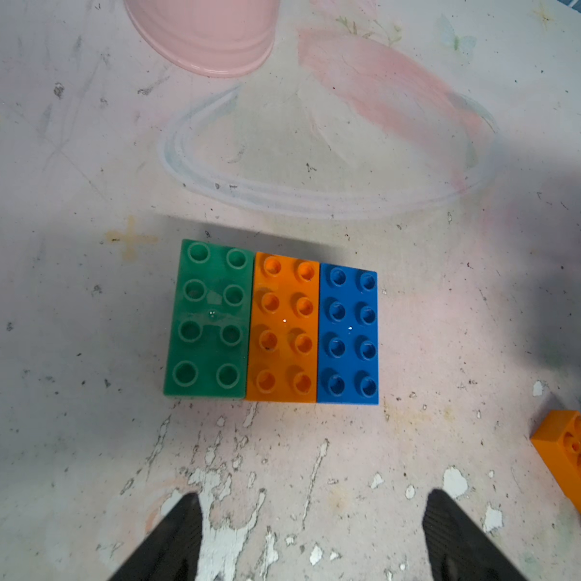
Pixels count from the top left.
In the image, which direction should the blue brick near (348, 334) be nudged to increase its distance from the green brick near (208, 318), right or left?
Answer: right
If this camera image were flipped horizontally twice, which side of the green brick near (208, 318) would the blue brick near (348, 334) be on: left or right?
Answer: right
